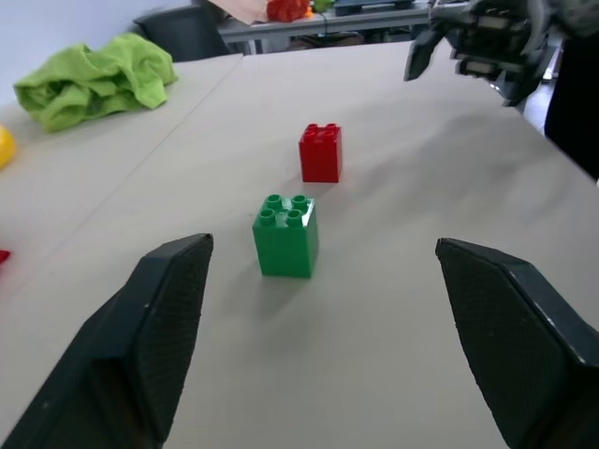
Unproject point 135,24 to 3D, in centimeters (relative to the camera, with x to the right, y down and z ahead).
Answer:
(-39.4, -48.5, 87.7)

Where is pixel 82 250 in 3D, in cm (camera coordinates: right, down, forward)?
(-17.2, 1.9, 29.1)

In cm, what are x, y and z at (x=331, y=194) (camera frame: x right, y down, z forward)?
(2.7, -2.6, 30.6)

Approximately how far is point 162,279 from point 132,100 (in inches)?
23.13

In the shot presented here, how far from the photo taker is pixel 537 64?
311 mm

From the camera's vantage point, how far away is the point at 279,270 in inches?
9.06

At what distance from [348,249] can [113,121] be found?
473mm

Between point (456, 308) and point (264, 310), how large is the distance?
0.448ft

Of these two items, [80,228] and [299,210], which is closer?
[299,210]

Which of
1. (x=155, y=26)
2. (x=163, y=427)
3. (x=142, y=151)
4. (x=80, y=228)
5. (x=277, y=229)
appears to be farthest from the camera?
(x=155, y=26)

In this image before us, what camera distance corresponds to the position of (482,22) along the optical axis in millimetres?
306

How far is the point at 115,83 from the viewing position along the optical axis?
1.834 ft

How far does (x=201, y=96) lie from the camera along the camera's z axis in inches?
23.43

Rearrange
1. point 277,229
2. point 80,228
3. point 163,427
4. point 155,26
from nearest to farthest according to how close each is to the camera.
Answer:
point 163,427, point 277,229, point 80,228, point 155,26

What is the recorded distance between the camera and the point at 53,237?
312 millimetres

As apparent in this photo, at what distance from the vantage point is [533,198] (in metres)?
0.269

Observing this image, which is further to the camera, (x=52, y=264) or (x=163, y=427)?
(x=52, y=264)

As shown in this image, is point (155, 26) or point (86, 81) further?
point (155, 26)

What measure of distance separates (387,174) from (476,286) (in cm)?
24.8

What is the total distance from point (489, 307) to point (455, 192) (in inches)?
9.06

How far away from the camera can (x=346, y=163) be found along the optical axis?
1.132 ft

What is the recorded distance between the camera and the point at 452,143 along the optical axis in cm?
34.8

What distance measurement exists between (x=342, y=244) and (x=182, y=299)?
0.598ft
